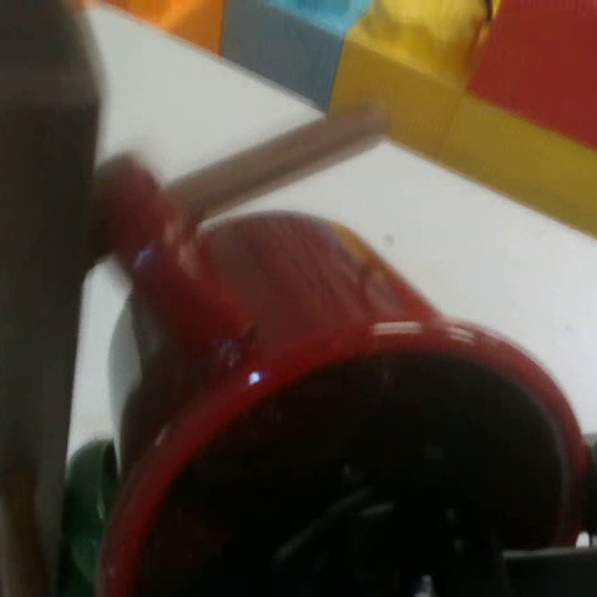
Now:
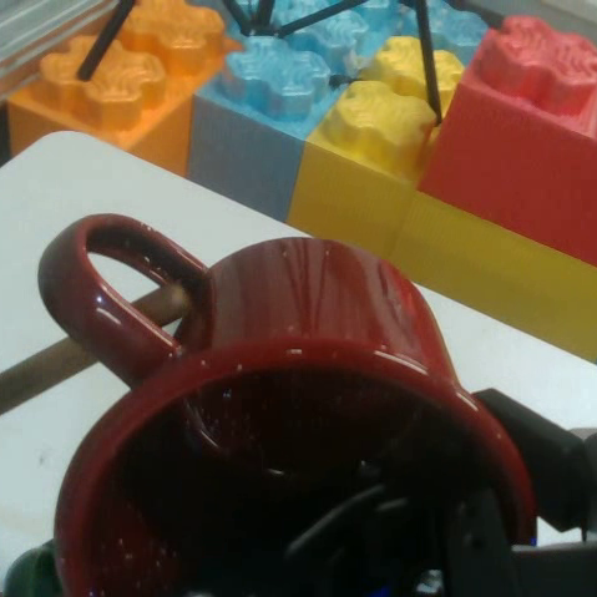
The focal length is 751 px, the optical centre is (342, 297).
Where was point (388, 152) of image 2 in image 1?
[435, 49]
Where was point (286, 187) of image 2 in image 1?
[323, 89]
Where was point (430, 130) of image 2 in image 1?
[480, 26]
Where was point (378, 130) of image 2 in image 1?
[425, 24]
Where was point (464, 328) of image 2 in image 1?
[519, 229]
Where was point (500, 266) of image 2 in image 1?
[551, 176]
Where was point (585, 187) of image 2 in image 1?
out of view
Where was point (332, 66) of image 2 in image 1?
out of view
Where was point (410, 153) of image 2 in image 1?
[459, 51]
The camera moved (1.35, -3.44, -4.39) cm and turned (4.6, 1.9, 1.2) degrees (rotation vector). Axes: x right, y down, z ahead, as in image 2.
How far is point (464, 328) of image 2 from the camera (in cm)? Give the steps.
Match in image 1: (519, 229)
Lens distortion: small
Corrected for the turn = (519, 229) rotated by (-4.6, -1.9, -1.2) degrees = (491, 286)
Disparity in y = 286 - 328 = -42 px
Pixels from centre = 286 - 297 = -11 px
Depth = (focal length * move down - pixels from centre * move ahead) / disparity = (751 * (-3.44) - (-11) * (-4.39)) / (-42) = (-2583.44 - 48.29) / (-42) = -2631.73 / (-42) = 62.7 cm
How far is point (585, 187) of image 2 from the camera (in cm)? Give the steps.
Match in image 1: out of view, so can't triangulate
Depth ~ 83.2 cm
